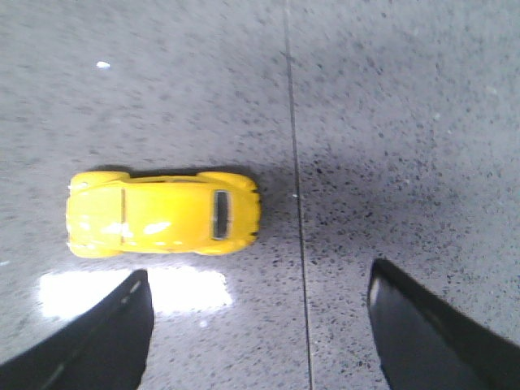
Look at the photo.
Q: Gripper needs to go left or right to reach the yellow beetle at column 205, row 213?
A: Looks like left.
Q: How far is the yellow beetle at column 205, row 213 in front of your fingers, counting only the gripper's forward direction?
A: Approx. 94 mm.
